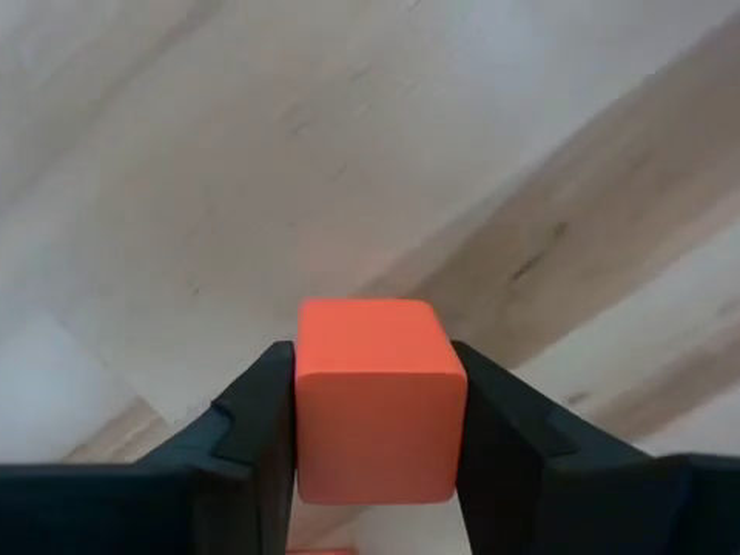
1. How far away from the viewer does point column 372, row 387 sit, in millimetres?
about 83 mm
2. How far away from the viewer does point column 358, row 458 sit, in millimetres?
about 87 mm
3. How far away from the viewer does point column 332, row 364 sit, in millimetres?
about 84 mm
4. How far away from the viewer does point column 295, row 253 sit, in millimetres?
about 118 mm
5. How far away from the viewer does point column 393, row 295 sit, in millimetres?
about 126 mm
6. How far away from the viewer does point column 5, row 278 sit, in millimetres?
about 111 mm
